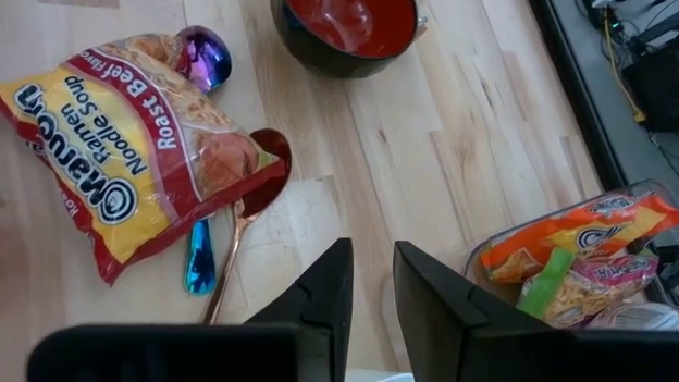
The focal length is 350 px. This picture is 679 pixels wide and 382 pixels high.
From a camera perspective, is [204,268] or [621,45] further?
[621,45]

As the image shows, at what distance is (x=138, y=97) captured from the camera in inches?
7.64

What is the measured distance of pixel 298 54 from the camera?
0.864 feet

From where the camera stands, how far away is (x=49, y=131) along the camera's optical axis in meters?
0.183

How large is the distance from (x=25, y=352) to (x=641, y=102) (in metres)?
3.106

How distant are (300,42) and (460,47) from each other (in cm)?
23.0

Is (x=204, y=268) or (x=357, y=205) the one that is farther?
(x=357, y=205)

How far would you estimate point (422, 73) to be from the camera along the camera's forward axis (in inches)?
14.28

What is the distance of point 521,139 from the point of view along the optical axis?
39.9cm

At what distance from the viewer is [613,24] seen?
7.982 ft

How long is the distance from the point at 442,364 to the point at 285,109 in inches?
9.85

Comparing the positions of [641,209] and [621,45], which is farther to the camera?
[621,45]

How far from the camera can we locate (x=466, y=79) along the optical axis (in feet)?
1.272

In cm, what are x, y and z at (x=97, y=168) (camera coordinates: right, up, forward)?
(-12.5, 1.2, 18.2)

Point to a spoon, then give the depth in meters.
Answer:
(227, 258), 0.239 meters

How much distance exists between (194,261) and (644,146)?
9.345 feet

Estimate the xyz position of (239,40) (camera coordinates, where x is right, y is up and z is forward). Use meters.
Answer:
(-0.081, 0.122, 0.288)

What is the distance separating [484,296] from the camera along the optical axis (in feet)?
0.224
